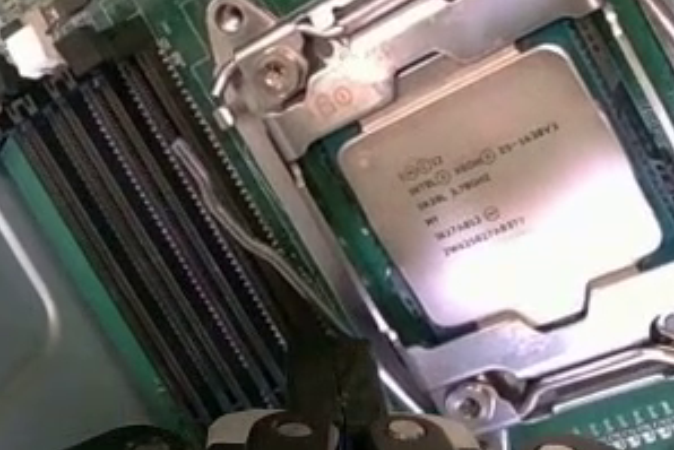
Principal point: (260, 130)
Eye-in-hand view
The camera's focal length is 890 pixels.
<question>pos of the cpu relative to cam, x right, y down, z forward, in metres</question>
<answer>(0.042, 0.010, 0.146)</answer>
